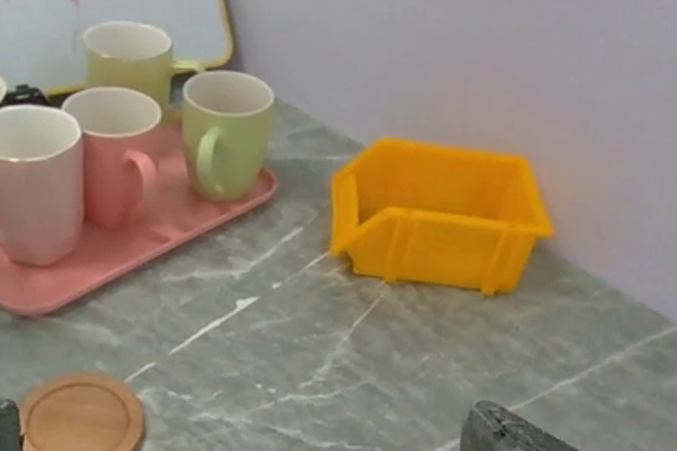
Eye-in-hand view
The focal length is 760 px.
Question: Would panning the wrist camera slightly left bring the pale green cup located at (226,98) nearer the image centre?
1) no
2) yes
Answer: 2

Question: Would rotating the camera to the left push the orange-brown coaster located at (83,415) further from the centre of view?
1) no
2) yes
Answer: 1

